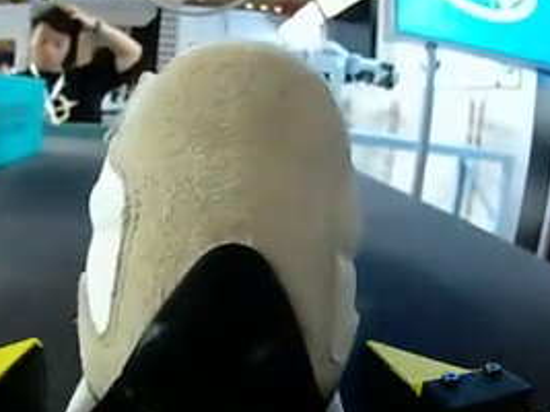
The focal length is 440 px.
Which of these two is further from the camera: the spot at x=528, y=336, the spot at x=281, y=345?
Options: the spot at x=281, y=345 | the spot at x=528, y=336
the spot at x=528, y=336
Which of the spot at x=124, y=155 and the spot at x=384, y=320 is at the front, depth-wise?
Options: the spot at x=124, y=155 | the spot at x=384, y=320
the spot at x=124, y=155
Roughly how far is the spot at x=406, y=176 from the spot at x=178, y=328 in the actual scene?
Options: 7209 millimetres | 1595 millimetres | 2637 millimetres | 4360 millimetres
4360 millimetres
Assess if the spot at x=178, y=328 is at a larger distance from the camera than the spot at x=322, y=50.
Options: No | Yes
No
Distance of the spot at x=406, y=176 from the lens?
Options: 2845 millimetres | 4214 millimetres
4214 millimetres
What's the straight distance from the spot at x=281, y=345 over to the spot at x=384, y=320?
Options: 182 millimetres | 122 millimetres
182 millimetres
